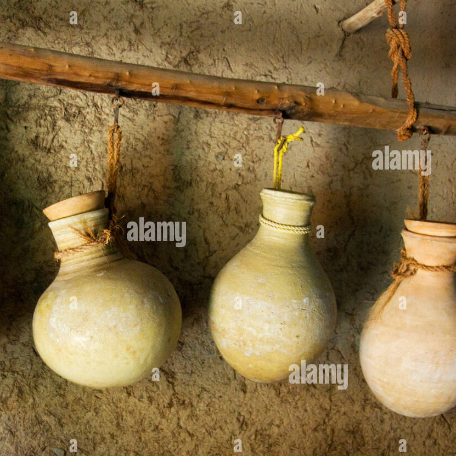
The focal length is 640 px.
Along the camera's viewing axis, the pot with yellow string located at (272, 291) is 98.0 centimeters out.
Relative to the camera, the yellow plastic string located at (280, 154) sits at a depth of 105.1 centimeters.
Taking pixel (418, 292) as the reference, pixel (375, 71) is farther away by 22.4 centimeters.
The camera is separated from the rope knot located at (407, 272) by 104.2 centimeters.
The camera sees the hanging rope located at (108, 201) at a depth of 101.1 centimeters.
Going straight from the rope knot located at (407, 272) to the yellow plastic string located at (280, 154) covers 28.3 centimeters.
In this photo, of pixel (206, 428) and pixel (268, 279), the more distant one is pixel (206, 428).
